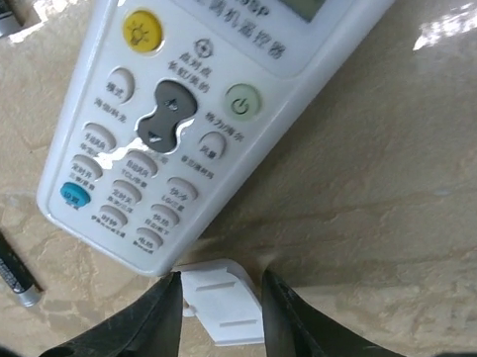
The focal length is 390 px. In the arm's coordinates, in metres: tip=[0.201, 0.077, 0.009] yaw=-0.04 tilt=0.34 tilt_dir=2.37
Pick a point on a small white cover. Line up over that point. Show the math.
Small white cover: at (225, 312)
Where the gripper would land: (220, 280)
Gap right in the image ≈ 0.003 m
Gap up in the image ≈ -0.014 m
Image right, in the arm's axes = (cos(yaw), sin(yaw)) = (cos(-0.04), sin(-0.04)) = (0.999, -0.040)
Image up, in the arm's axes = (-sin(yaw), cos(yaw)) = (0.040, 0.999)
Move = gap right * image right + gap up * image up = 0.003 * (0.999, -0.040) + (-0.014) * (0.040, 0.999) = (0.002, -0.014) m
New position = tip + move = (0.201, 0.077) + (0.002, -0.014) = (0.203, 0.063) m
Length of the move = sqrt(0.002^2 + (-0.014)^2) = 0.014 m
Lined up already (within 0.02 m)? 0.014 < 0.02, so yes
